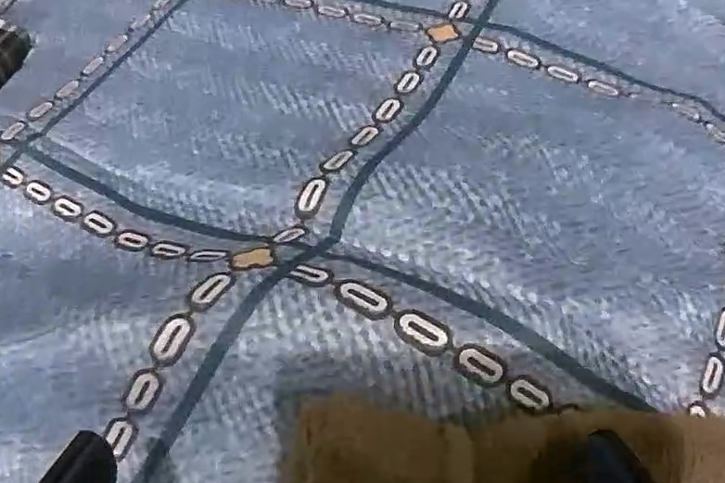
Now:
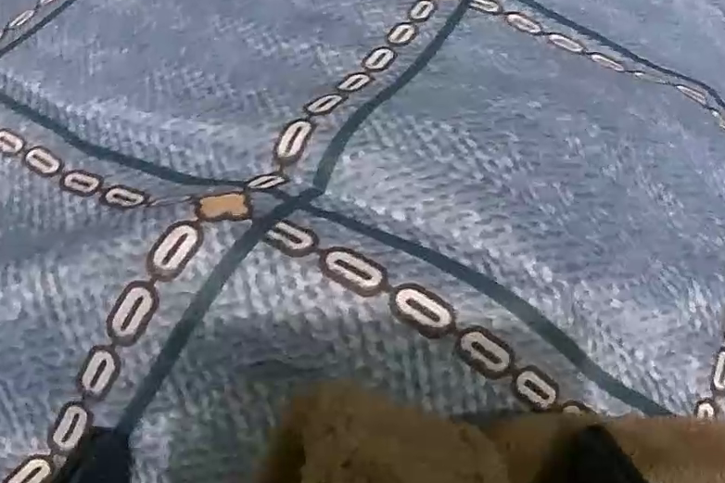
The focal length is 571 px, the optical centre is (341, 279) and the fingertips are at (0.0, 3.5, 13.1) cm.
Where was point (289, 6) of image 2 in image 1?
[307, 63]
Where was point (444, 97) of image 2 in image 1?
[444, 143]
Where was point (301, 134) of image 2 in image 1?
[318, 191]
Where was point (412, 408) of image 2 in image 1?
[405, 415]
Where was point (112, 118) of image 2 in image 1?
[157, 181]
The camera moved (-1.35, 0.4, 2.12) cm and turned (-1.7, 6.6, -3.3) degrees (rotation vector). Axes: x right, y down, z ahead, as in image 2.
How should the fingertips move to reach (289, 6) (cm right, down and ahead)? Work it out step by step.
In image 1: (307, 63)
Lens distortion: noticeable, but triangulation still works here
Corrected for the turn = (307, 63) rotated by (1.7, -6.6, 3.3) degrees = (253, 37)
Disparity in x = 253 - 289 = -36 px
Pixels from centre = 253 - 341 = -88 px
Depth = (focal length × move right - pixels from centre × move ahead) / disparity = (571 × (-1.35) - (-88) × 2.12) / (-36) = (-770.85 - (-186.56)) / (-36) = -584.29 / (-36) = 16.2 cm
Right of the camera ≈ -1.6 cm
Down from the camera ≈ -8.4 cm
From the fingertips = (right, down, depth) - fingertips = (-1.6, -8.4, 16.2) - (0.0, 3.5, 13.1) = (-1.6, -11.9, 3.1) cm
Is that point where the fingertips would close? no
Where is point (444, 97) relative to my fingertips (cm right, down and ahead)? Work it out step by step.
In image 1: (444, 143)
Lens distortion: small
Corrected for the turn = (444, 143) rotated by (1.7, -6.6, 3.3) degrees = (386, 131)
Disparity in x = 386 - 444 = -58 px
Pixels from centre = 386 - 341 = 45 px
Depth = (focal length × move right - pixels from centre × move ahead) / disparity = (571 × (-1.35) - 45 × 2.12) / (-58) = (-770.85 - 95.4) / (-58) = -866.25 / (-58) = 14.9 cm
Right of the camera ≈ 2.8 cm
Down from the camera ≈ -5.0 cm
From the fingertips = (right, down, depth) - fingertips = (2.8, -5.0, 14.9) - (0.0, 3.5, 13.1) = (2.8, -8.5, 1.8) cm
Is that point where the fingertips would close? no
